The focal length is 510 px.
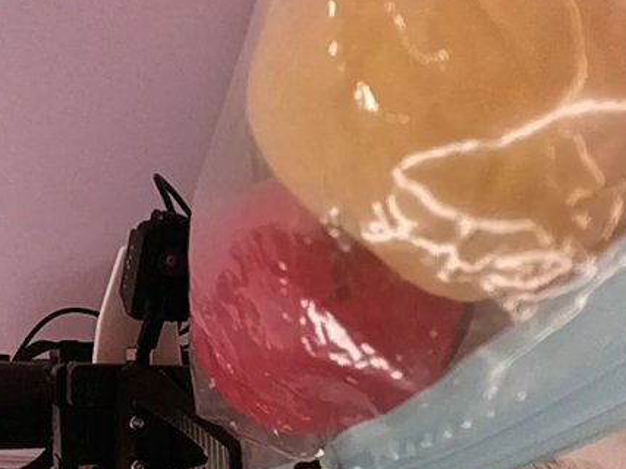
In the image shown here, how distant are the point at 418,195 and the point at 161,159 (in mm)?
528

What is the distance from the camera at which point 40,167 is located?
561 millimetres

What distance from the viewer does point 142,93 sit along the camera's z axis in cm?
58.4

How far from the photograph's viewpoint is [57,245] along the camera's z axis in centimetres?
58.4

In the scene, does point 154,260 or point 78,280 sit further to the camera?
point 78,280

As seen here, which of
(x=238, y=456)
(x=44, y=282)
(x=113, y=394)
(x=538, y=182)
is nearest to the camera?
(x=538, y=182)

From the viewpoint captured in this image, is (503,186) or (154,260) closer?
(503,186)

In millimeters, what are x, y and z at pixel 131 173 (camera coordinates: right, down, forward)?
(-226, -75, 598)

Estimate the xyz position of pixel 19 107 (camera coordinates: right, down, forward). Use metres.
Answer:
(-0.363, -0.154, 0.539)

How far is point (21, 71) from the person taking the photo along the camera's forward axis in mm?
532

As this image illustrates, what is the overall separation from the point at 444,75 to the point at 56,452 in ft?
0.77

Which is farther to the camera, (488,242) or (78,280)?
(78,280)

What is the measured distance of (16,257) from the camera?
570 mm

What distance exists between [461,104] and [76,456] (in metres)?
0.23

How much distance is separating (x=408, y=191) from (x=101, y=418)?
7.40 inches

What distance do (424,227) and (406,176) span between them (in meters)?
0.01

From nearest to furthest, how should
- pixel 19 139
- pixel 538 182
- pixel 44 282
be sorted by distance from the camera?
1. pixel 538 182
2. pixel 19 139
3. pixel 44 282

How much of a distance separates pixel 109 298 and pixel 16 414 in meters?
0.10

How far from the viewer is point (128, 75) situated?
0.57 meters

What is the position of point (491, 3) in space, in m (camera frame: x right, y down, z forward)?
(0.049, -0.064, 0.124)

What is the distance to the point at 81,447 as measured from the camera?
215 millimetres

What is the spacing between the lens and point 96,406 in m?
0.22

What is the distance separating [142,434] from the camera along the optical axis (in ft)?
0.71
